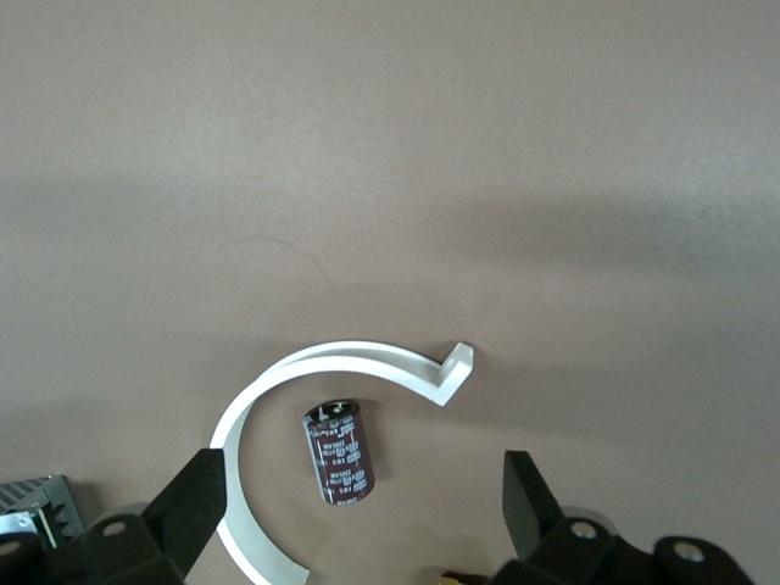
Question: The white curved plastic strip would linger in the frame longest under a pan in which direction, left or right?
A. left B. right
Answer: A

Question: If this image loads line by line from the bottom up, which of the capacitor or the white curved plastic strip appears on screen first?
A. the capacitor B. the white curved plastic strip
Answer: B

Question: Would you agree or disagree that, from the camera's view, the white curved plastic strip is not on the gripper's left?
A. disagree B. agree
Answer: A

